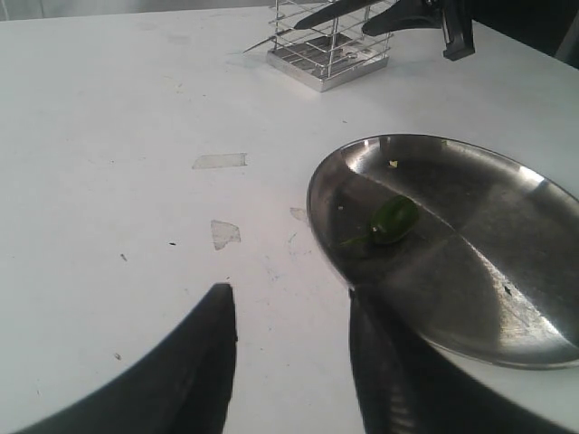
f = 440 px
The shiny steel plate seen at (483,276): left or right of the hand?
right
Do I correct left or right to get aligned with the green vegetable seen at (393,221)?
right
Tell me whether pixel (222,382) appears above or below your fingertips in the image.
below
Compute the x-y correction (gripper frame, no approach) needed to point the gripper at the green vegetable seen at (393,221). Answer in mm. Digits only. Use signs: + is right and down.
(79, 66)
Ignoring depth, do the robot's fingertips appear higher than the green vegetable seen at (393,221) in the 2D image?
no
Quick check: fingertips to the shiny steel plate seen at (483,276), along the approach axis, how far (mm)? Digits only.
195
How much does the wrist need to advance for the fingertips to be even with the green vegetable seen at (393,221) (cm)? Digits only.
21.4
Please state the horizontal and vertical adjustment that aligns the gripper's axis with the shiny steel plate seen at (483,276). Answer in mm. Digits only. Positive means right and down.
(145, 103)
